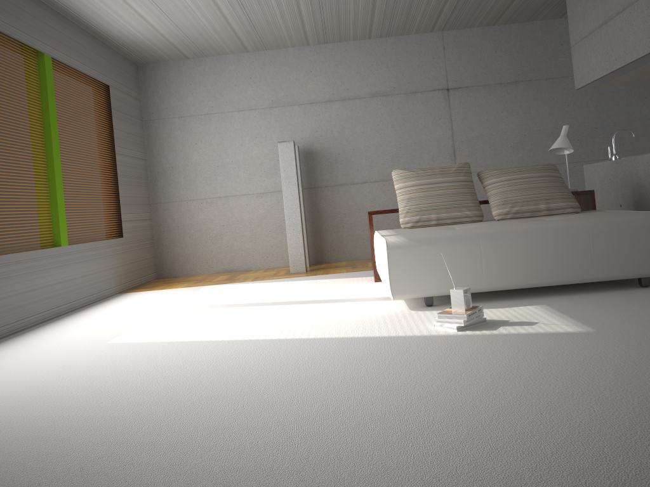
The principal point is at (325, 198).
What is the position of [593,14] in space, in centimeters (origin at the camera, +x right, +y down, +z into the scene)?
(305, -209, 637)

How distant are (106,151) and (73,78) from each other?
95 centimetres

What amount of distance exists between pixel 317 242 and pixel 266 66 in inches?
105

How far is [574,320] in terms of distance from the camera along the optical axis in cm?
329

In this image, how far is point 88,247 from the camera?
20.1ft

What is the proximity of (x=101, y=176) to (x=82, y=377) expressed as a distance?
14.8ft

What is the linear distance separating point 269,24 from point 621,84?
14.5 ft

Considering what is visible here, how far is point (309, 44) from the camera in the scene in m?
8.04

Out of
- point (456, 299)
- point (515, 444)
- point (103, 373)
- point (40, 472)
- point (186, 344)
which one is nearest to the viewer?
point (515, 444)

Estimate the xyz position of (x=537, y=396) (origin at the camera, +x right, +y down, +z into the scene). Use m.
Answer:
(0.82, 0.76, 2.15)

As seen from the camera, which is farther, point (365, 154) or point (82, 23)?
point (365, 154)

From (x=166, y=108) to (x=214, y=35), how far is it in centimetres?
151

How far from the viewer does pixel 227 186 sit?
8.13 metres

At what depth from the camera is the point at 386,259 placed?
4050mm

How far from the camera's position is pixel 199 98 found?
8157mm

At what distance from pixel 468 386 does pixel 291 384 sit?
2.63 feet

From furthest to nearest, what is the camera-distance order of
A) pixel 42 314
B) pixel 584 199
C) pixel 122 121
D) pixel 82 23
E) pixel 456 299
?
pixel 122 121, pixel 82 23, pixel 584 199, pixel 42 314, pixel 456 299

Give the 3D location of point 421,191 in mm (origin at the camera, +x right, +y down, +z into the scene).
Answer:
(933, -66, 5408)

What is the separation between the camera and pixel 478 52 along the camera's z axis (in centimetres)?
800

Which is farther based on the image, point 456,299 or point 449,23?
point 449,23

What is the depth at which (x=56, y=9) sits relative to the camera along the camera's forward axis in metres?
5.89

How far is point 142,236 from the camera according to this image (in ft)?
25.4
